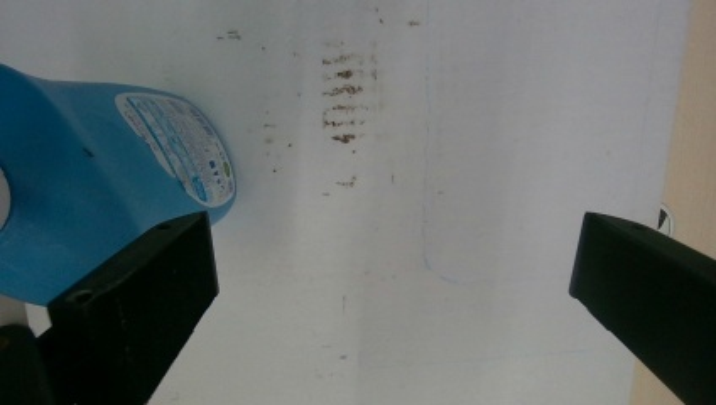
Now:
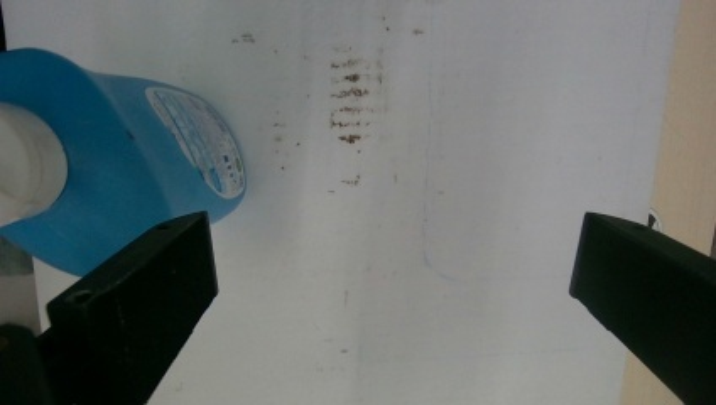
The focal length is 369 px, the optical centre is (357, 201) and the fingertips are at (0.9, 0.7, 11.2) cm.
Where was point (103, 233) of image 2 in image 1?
[65, 260]
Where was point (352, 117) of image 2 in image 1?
[345, 115]
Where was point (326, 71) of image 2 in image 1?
[317, 68]
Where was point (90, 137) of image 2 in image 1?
[38, 158]
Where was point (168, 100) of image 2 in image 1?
[143, 106]
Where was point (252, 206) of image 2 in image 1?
[244, 211]
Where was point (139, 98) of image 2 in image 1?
[106, 108]
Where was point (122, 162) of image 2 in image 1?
[80, 183]
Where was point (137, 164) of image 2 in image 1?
[98, 183]
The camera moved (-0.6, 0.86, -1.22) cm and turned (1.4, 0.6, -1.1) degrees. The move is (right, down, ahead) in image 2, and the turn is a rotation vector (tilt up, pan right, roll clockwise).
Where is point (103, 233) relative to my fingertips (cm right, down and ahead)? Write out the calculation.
Match in image 1: (65, 260)
Lens distortion: small
With the camera's turn undone = (65, 260) rotated by (-1.4, -0.6, 1.1) degrees = (56, 264)
Disparity in x = 56 − 103 = -47 px
Pixels from centre = 56 − 357 = -301 px
Depth = (focal length × move right − pixels from centre × move ahead) / disparity = (369 × (-0.6) − (-301) × (-1.22)) / (-47) = (-221.4 − 367.22) / (-47) = -588.62 / (-47) = 12.5 cm
Right of the camera = (x − centre x) × depth / focal length = (103 − 357) × 12.5 / 369 = -8.6 cm
Down from the camera = (y − centre y) × depth / focal length = (233 − 201) × 12.5 / 369 = 1.1 cm
Offset = (right, down, depth) − fingertips = (-8.6, 1.1, 12.5) − (0.9, 0.7, 11.2) = (-9.5, 0.4, 1.3) cm
Would the fingertips close on that exact spot? no
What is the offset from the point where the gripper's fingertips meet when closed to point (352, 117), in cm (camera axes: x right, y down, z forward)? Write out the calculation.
Match in image 1: (345, 115)
Lens distortion: small
With the camera's turn undone = (345, 115) rotated by (-1.4, -0.6, 1.1) degrees = (343, 124)
Disparity in x = 343 − 352 = -9 px, too small to triangulate
Estimated depth ≈ 28.0 cm
Right of the camera = (x − centre x) × depth / focal length = (352 − 357) × 28.0 / 369 = -0.4 cm
Down from the camera = (y − centre y) × depth / focal length = (117 − 201) × 28.0 / 369 = -6.4 cm
Offset = (right, down, depth) − fingertips = (-0.4, -6.4, 28.0) − (0.9, 0.7, 11.2) = (-1.3, -7.1, 16.8) cm
Would the fingertips close on that exact spot? no
